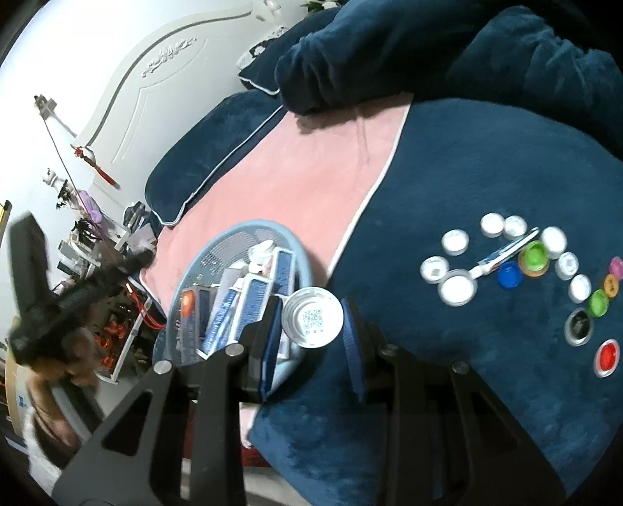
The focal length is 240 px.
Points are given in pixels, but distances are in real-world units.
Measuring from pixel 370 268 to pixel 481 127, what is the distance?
349mm

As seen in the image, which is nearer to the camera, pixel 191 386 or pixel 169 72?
pixel 191 386

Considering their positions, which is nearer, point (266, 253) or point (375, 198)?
point (266, 253)

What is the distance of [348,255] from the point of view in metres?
0.327

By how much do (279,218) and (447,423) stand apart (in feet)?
1.359

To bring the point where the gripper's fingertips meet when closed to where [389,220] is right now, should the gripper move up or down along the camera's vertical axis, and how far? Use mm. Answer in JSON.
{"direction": "up", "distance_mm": 76}

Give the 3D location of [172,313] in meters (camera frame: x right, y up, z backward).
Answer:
(-0.222, -0.108, -0.337)

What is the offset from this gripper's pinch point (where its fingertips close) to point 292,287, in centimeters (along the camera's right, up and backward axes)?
(-1.7, -0.3, -11.4)

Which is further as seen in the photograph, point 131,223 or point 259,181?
point 131,223

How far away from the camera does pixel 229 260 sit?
1.233ft

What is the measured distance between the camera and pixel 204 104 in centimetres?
84.0

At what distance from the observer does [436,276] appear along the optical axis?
0.240 m

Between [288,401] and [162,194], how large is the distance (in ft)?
2.337

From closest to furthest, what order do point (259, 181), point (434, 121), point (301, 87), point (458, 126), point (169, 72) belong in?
point (458, 126) < point (434, 121) < point (301, 87) < point (259, 181) < point (169, 72)

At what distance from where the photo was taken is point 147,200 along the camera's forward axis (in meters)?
0.724

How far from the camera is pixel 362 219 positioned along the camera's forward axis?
0.349m

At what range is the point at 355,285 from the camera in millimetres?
297

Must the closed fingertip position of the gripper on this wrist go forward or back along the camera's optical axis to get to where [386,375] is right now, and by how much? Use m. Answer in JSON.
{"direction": "back", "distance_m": 0.059}

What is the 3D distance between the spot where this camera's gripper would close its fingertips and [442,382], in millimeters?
81

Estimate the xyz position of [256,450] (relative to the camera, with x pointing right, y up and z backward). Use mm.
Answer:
(-76, -296, -249)

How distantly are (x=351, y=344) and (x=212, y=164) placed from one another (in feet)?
2.329

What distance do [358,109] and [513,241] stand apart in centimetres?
47.7

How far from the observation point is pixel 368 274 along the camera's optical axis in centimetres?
29.6

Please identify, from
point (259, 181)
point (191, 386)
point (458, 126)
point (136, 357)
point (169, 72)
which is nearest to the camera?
point (191, 386)

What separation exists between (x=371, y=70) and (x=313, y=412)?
1.870 feet

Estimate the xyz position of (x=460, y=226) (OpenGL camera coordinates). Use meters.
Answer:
(0.195, 0.027, -0.263)

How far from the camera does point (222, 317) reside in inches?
9.40
